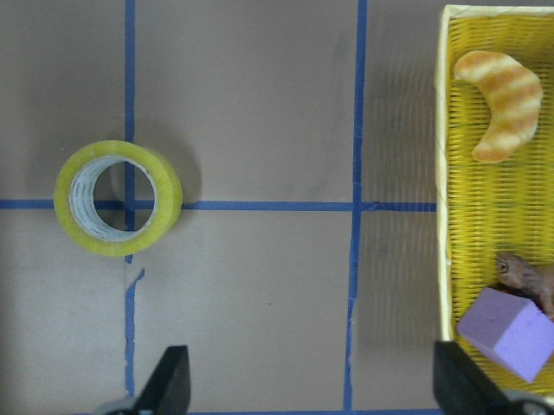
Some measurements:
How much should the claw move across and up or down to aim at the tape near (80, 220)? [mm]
202mm left, 24mm up.
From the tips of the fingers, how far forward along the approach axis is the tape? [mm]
About 221mm.
